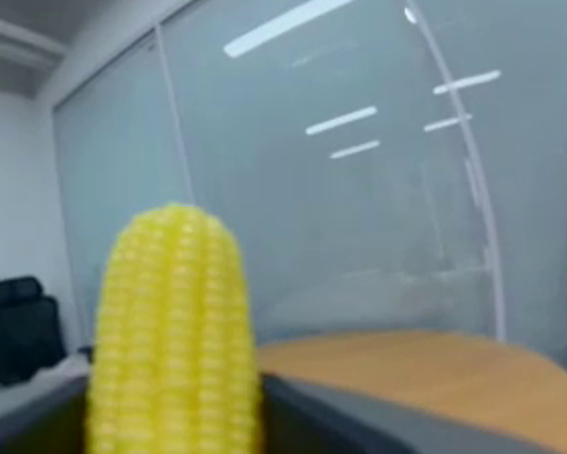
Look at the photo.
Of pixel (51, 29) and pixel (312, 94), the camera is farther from pixel (51, 29).
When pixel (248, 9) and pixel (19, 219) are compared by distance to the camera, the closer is pixel (248, 9).
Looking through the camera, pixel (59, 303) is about 161 centimeters away.
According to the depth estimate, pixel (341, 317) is 115 centimeters from the camera.
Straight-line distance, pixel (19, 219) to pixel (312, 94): 190 centimeters.
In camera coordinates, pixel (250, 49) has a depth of 123 centimeters.
